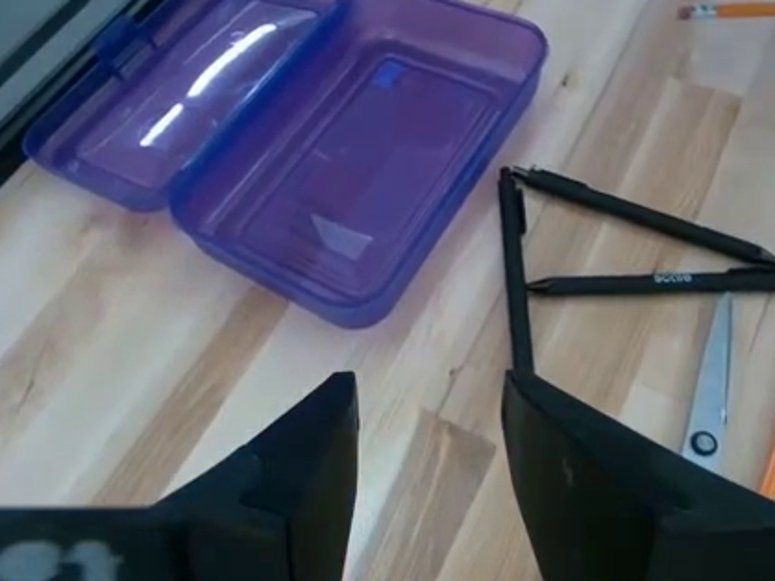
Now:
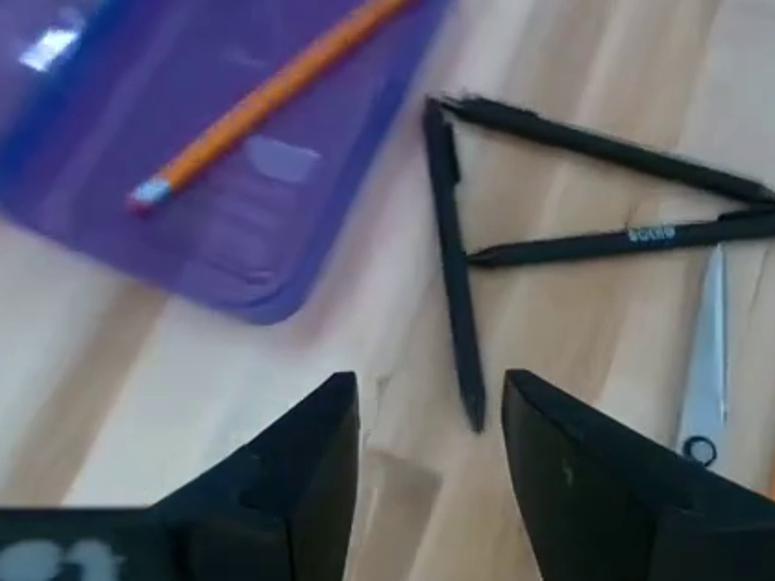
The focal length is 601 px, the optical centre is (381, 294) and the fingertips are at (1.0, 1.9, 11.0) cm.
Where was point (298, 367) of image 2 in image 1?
[388, 360]
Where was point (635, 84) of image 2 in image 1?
[666, 169]
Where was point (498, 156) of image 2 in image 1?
[556, 214]
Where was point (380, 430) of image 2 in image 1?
[449, 408]
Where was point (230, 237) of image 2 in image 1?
[337, 261]
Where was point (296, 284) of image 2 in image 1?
[387, 298]
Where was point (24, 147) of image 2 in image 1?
[196, 178]
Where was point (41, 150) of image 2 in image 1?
[211, 182]
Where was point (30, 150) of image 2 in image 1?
[200, 181]
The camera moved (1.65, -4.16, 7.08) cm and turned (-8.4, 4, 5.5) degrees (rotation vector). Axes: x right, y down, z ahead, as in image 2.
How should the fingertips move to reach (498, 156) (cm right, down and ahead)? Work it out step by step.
Same point in image 1: (556, 214)
Lens distortion: small
Without the rotation = (556, 214) rotated by (8.4, -4, -5.5) degrees = (503, 109)
Disparity in y = 109 - 156 = -47 px
Pixels from centre = 109 - 294 = -185 px
Depth = (focal length * move down - pixels from centre * move ahead) / disparity = (601 * (-4.16) - (-185) * 7.08) / (-47) = (-2500.16 - (-1309.8)) / (-47) = -1190.36 / (-47) = 25.3 cm
Right of the camera = (x - centre x) * depth / focal length = (498 - 381) * 25.3 / 601 = 4.9 cm
Down from the camera = (y - centre y) * depth / focal length = (156 - 294) * 25.3 / 601 = -5.8 cm
From the fingertips = (right, down, depth) - fingertips = (4.9, -5.8, 25.3) - (1.0, 1.9, 11.0) = (3.9, -7.7, 14.3) cm
If I closed now, would that point be between the fingertips? no
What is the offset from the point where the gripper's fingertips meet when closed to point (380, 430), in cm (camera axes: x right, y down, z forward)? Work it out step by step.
Same point in image 1: (449, 408)
Lens distortion: small
Without the rotation = (449, 408) rotated by (8.4, -4, -5.5) degrees = (412, 313)
Disparity in y = 313 - 430 = -117 px
Pixels from centre = 313 - 294 = 19 px
Depth = (focal length * move down - pixels from centre * move ahead) / disparity = (601 * (-4.16) - 19 * 7.08) / (-117) = (-2500.16 - 134.52) / (-117) = -2634.68 / (-117) = 22.5 cm
Right of the camera = (x - centre x) * depth / focal length = (380 - 381) * 22.5 / 601 = 0.0 cm
Down from the camera = (y - centre y) * depth / focal length = (430 - 294) * 22.5 / 601 = 5.1 cm
From the fingertips = (right, down, depth) - fingertips = (0.0, 5.1, 22.5) - (1.0, 1.9, 11.0) = (-1.0, 3.2, 11.5) cm
If I closed now, would that point be between the fingertips? no
